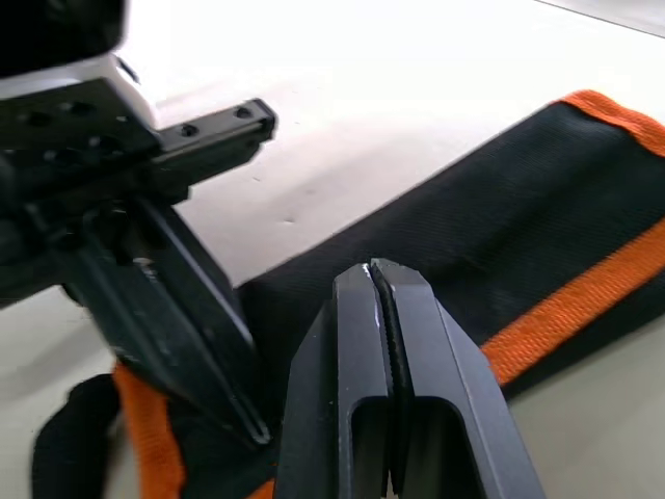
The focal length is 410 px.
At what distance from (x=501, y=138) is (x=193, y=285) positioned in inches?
4.71

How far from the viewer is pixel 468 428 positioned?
0.054 meters

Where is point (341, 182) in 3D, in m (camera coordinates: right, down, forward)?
(0.003, -0.026, 0.166)

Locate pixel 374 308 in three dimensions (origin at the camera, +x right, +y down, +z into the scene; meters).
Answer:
(0.007, 0.011, 0.072)

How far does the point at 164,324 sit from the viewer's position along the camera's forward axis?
9.3 centimetres

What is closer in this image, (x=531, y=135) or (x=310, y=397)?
(x=310, y=397)

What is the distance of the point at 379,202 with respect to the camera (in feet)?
0.502

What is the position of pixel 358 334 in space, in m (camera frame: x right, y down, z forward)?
(0.004, 0.014, 0.066)

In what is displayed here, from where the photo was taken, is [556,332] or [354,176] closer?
[556,332]

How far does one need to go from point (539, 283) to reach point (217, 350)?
91 mm

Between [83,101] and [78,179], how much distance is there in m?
0.024

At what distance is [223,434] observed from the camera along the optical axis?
0.315 feet

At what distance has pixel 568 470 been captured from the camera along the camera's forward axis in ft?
0.295

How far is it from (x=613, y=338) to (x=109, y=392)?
0.462 ft

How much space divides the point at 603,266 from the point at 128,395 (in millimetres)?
136

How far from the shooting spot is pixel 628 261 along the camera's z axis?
0.113m

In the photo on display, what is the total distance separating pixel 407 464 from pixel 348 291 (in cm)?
3.0

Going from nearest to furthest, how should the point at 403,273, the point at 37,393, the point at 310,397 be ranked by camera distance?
the point at 310,397, the point at 403,273, the point at 37,393

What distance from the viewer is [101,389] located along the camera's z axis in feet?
0.379

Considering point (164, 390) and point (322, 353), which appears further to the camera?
point (164, 390)

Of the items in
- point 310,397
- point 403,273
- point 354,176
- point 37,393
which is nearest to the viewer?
point 310,397

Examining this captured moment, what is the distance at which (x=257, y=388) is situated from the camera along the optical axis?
9.4 cm

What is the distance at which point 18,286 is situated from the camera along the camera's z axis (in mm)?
104
